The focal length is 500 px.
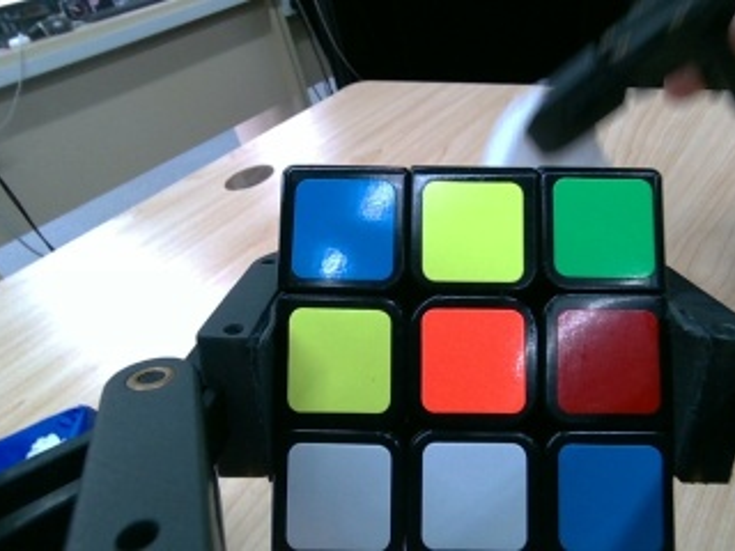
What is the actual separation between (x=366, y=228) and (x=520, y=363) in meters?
0.03

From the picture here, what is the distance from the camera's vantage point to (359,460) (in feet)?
0.26

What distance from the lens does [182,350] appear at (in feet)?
0.99

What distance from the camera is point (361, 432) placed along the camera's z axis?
3.10 inches

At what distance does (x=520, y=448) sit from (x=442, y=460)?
12 mm

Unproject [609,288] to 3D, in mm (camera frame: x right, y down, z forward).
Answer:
(39, 2, 78)

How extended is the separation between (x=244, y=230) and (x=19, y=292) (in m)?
0.19

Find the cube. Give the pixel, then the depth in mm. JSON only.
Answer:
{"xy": [472, 354], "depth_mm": 78}

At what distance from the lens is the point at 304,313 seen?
0.08m

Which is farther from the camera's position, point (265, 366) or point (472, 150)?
point (472, 150)

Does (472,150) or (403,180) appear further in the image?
(472,150)

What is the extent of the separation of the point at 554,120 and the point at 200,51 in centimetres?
166.3

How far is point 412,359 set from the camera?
0.08m

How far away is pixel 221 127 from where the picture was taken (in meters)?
1.73

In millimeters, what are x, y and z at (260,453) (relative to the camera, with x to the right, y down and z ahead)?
(-16, 27, 77)

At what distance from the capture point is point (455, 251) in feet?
0.27

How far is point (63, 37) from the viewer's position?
1.35 metres

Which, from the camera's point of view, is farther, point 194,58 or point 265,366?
point 194,58
